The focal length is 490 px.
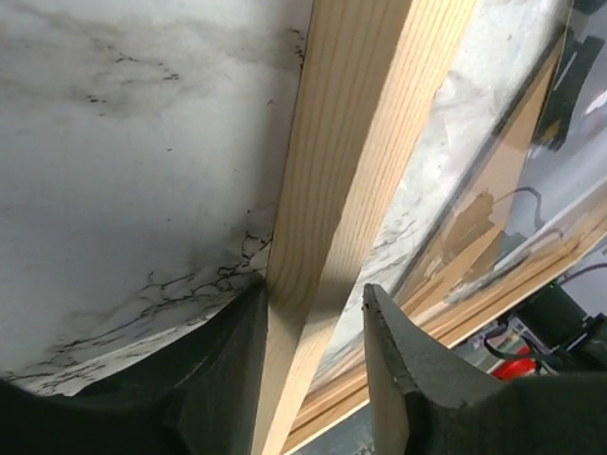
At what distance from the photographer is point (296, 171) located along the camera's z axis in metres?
0.11

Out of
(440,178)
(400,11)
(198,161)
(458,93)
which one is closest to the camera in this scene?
(400,11)

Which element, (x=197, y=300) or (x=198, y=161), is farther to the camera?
(x=197, y=300)

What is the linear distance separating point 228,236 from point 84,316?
36 millimetres

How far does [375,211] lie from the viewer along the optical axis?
113 mm

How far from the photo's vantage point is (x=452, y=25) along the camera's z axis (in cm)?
8.0

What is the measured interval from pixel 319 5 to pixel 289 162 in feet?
0.12

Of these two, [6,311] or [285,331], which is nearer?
[6,311]

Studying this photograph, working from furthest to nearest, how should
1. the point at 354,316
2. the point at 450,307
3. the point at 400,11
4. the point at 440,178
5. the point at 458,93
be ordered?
the point at 450,307, the point at 354,316, the point at 440,178, the point at 458,93, the point at 400,11

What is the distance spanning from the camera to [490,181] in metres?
0.19

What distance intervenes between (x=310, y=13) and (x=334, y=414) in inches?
10.68

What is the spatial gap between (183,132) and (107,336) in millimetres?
62

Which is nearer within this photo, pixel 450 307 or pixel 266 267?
pixel 266 267

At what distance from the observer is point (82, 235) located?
0.09m

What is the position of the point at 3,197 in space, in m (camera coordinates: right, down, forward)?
(-0.045, -0.005, 0.077)

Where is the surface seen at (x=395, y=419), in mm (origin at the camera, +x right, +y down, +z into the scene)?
(14, 29, 73)

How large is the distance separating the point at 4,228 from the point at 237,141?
0.137 feet

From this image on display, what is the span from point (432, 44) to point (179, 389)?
0.07 metres

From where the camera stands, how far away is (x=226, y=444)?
9.8 centimetres

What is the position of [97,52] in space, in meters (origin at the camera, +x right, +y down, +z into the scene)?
(-0.028, -0.024, 0.068)

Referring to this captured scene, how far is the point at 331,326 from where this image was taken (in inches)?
5.92

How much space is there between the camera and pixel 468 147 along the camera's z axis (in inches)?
6.35

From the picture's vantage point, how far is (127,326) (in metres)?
0.12
